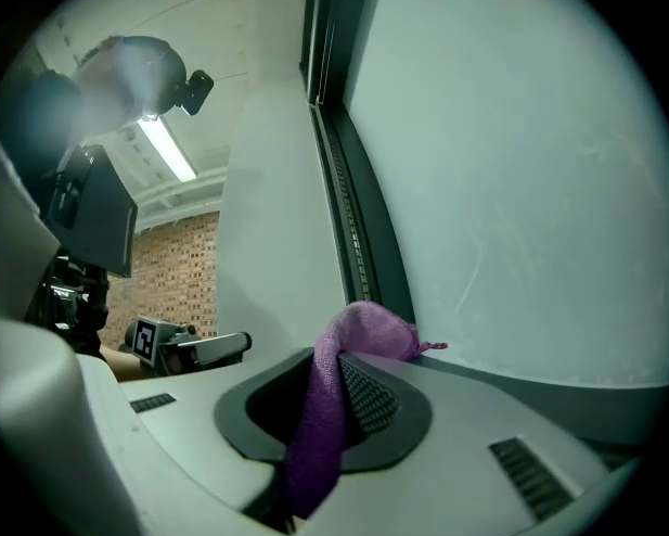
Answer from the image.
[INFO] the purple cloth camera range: 3.3 inches.
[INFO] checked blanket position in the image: Not in the image.
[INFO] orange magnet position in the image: Orange magnet not visible.
